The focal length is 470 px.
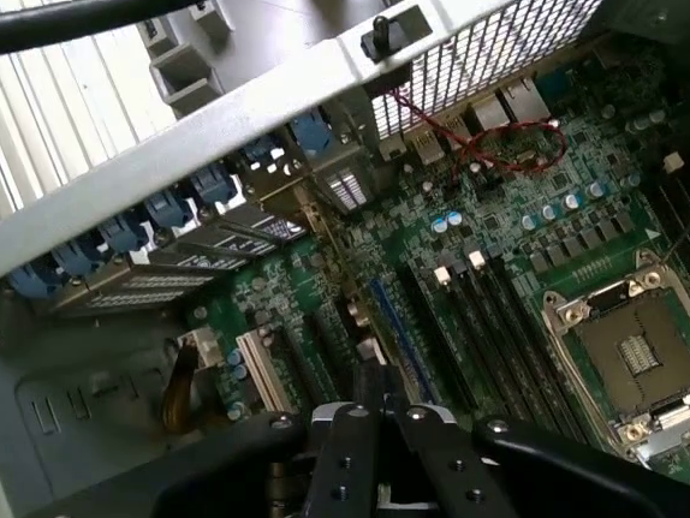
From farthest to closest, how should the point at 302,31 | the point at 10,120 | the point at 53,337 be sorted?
1. the point at 10,120
2. the point at 302,31
3. the point at 53,337

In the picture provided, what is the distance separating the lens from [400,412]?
0.395 feet

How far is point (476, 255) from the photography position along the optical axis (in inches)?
10.13

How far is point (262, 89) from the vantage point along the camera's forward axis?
139mm

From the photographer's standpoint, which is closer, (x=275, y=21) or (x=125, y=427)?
(x=125, y=427)

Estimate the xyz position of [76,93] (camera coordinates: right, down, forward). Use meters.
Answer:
(-0.197, -0.121, 0.341)

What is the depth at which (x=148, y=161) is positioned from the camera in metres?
0.143

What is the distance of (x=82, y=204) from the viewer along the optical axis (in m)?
0.145

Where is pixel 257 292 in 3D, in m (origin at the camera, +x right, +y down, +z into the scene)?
(-0.054, 0.021, 0.293)

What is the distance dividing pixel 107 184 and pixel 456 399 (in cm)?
21.3

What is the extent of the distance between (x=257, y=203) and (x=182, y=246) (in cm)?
3.8

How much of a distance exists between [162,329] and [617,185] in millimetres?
277

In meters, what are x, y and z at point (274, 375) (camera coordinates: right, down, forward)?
(-0.042, 0.070, 0.284)

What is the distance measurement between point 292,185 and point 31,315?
0.119m

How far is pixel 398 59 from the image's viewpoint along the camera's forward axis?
136 millimetres

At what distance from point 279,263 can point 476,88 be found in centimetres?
14.9

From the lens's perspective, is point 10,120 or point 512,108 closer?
point 512,108

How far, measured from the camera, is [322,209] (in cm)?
23.2

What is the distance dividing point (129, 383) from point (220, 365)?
0.066m

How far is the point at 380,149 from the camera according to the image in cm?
25.4

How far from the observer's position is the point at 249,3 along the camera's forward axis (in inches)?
12.52

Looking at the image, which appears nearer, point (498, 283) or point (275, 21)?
point (498, 283)

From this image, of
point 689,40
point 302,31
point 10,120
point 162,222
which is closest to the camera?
point 162,222
